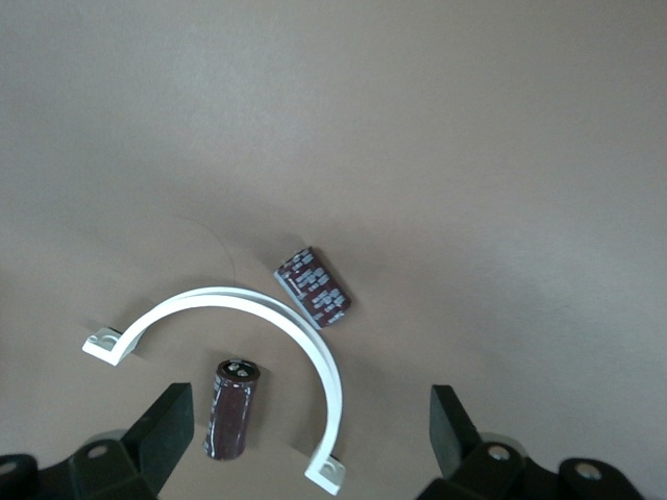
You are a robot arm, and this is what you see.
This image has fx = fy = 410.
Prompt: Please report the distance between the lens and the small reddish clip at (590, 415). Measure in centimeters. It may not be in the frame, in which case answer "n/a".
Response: n/a

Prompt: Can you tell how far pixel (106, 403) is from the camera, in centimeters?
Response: Somewhere near 29.9 cm.

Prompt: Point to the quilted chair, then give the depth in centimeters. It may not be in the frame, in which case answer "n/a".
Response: n/a

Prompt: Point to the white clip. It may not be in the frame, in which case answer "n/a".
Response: (257, 310)

